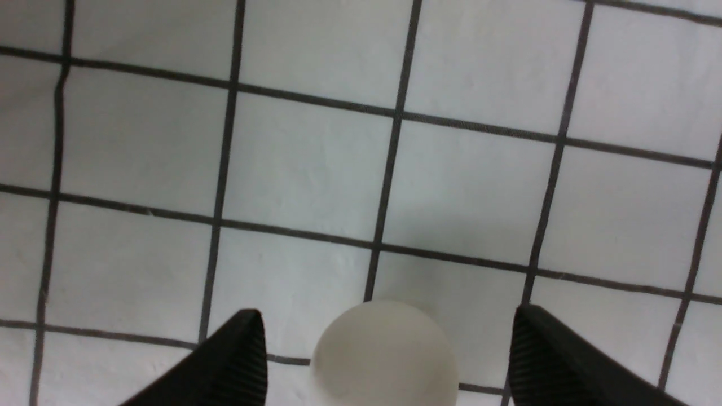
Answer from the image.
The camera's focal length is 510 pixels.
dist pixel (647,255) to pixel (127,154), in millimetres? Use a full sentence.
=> As the crow flies, pixel (647,255) to pixel (127,154) is 165 millimetres.
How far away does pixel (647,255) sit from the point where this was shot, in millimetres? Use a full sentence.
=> The distance from the camera to pixel (647,255) comes out to 164 millimetres.
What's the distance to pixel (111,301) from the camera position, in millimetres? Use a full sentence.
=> Pixel (111,301) sits 162 millimetres from the camera.
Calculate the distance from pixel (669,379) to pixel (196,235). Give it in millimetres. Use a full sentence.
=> Measured in 3D, the distance from pixel (669,379) to pixel (196,235) is 161 millimetres.
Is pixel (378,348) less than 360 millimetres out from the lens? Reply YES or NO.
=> YES
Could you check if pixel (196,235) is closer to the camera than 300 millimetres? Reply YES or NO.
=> YES
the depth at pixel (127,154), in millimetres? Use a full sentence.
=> From the viewpoint of this photo, pixel (127,154) is 156 millimetres away.
